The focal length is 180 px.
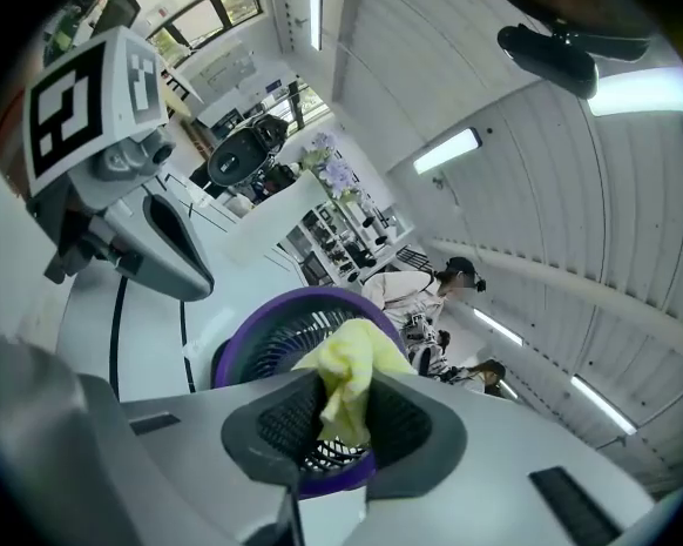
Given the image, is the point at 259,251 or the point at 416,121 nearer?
the point at 259,251

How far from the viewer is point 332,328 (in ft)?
0.50

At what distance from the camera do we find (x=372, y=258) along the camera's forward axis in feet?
11.24

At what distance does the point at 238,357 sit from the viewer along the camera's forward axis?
5.36 inches

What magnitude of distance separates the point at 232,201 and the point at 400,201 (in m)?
3.18

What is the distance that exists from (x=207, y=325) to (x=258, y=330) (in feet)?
0.37

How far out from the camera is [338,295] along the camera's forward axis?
146mm

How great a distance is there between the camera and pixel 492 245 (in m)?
2.19

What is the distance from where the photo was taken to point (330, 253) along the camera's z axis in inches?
133.41

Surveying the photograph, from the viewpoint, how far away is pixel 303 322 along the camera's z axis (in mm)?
160

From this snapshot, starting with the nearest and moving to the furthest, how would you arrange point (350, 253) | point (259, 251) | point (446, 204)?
point (259, 251) → point (446, 204) → point (350, 253)

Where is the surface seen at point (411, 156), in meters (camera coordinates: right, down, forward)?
(1.098, -1.862, 2.441)

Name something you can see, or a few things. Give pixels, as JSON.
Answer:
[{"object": "cloth", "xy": [350, 371]}]

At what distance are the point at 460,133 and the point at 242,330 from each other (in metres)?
2.08

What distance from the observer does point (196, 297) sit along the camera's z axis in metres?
0.12

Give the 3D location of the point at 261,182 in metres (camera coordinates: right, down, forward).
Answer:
(-1.453, -1.641, 2.883)

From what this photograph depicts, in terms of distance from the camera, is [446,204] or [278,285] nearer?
[278,285]

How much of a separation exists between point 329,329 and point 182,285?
125mm
